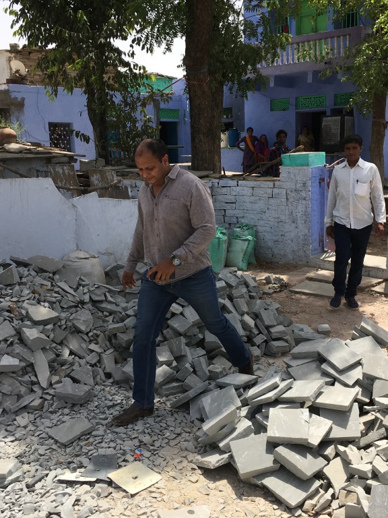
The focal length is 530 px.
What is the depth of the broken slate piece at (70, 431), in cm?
370.5
